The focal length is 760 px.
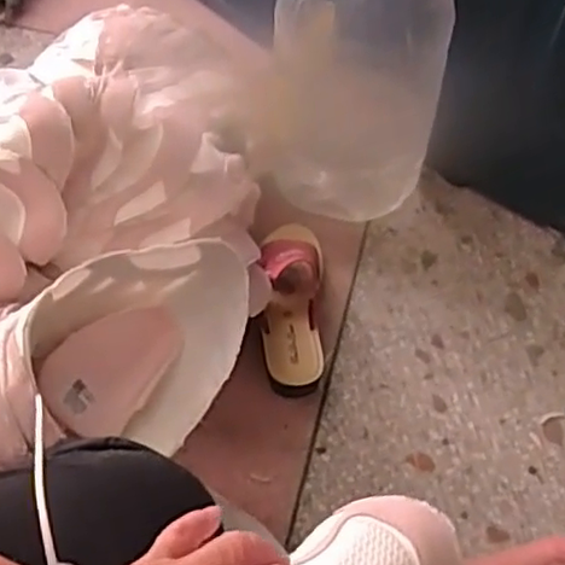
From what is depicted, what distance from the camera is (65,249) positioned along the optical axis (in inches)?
28.94

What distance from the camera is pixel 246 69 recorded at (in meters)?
0.972

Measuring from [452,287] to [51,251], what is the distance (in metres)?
0.494

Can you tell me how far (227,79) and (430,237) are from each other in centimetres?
33.5

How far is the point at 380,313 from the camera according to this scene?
3.026ft

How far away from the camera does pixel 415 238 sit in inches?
39.20

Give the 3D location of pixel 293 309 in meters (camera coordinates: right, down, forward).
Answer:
(0.013, 0.031, 0.883)

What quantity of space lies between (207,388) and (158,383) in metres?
0.040

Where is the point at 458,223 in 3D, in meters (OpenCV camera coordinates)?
(0.232, -0.078, 1.004)

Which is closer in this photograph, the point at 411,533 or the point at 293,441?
the point at 411,533

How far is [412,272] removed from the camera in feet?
3.183

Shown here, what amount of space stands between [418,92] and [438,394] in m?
0.346

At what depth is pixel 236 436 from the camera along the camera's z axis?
2.716ft

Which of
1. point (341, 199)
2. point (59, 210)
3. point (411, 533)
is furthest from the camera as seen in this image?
point (341, 199)

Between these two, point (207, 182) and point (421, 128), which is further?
point (421, 128)

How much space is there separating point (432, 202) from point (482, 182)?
7.0 cm

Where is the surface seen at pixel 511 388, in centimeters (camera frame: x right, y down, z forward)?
(25.9, 11.9, 87.1)

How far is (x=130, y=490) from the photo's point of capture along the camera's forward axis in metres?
0.463

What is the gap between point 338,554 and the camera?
0.408 meters

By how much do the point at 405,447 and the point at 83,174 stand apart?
438mm

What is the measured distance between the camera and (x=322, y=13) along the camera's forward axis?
3.061 ft

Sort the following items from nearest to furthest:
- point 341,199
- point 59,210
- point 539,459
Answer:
1. point 59,210
2. point 539,459
3. point 341,199

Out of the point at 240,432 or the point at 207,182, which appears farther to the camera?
the point at 240,432
